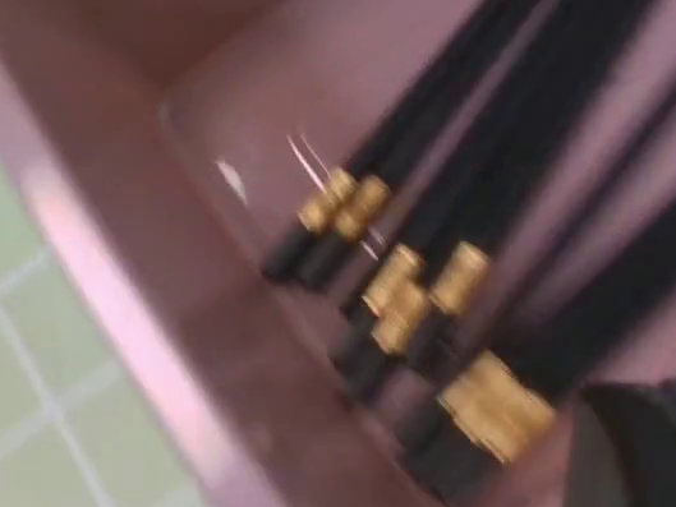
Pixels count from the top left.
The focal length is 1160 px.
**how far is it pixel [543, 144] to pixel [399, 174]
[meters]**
Around 0.040 meters.

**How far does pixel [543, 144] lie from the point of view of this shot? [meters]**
Around 0.329 meters.

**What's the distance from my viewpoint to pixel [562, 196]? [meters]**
Around 0.329 meters.

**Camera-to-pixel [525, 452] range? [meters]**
Around 0.312 meters.

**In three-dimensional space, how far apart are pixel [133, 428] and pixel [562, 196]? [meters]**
Around 0.138 meters.

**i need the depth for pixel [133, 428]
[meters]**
Around 0.338 meters.

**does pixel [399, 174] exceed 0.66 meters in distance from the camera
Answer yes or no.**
No.

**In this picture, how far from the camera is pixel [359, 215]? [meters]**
Around 0.335 meters.

